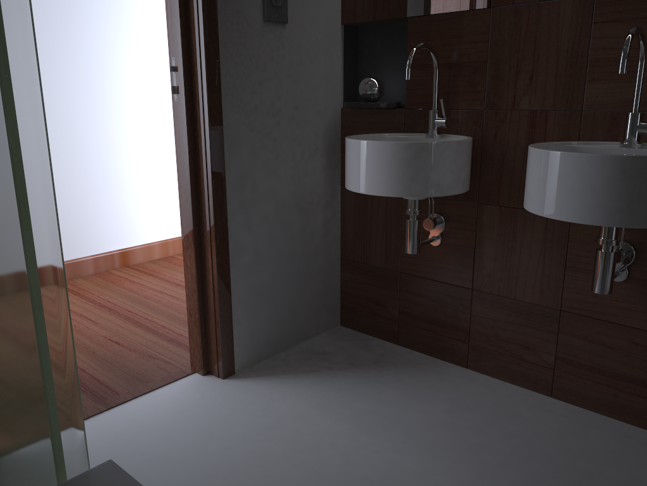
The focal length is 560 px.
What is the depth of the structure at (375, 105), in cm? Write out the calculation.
Opposite edges: (343, 105), (401, 105)
Physical span ≈ 22.6 cm
Apparent span = 401 − 343 = 58 px
Depth = focal length × physical span / apparent span = 560 × 22.6 / 58 = 218.2 cm
